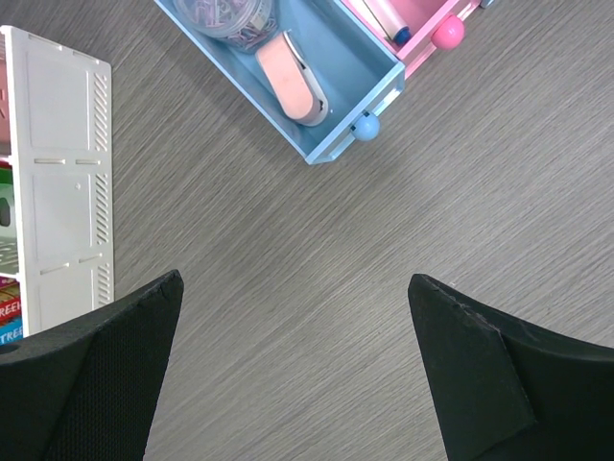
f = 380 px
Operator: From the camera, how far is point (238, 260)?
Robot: 0.321 meters
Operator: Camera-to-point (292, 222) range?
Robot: 0.306 meters
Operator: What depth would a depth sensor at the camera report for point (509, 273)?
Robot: 0.279 meters
